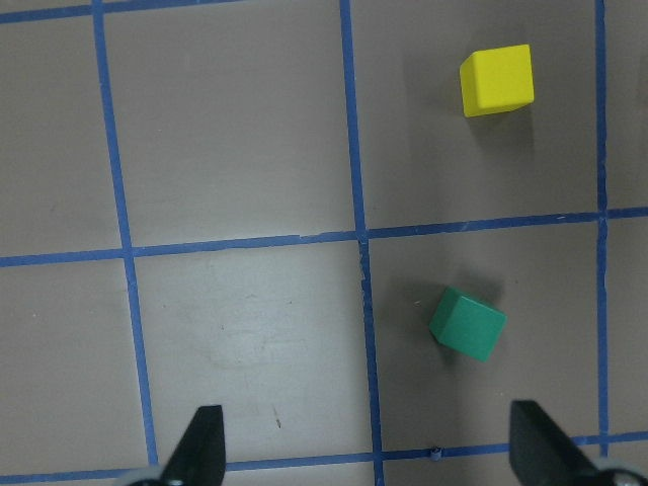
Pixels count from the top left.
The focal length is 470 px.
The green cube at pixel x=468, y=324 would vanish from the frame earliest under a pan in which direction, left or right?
Left

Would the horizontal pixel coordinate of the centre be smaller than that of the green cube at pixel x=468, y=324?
Yes

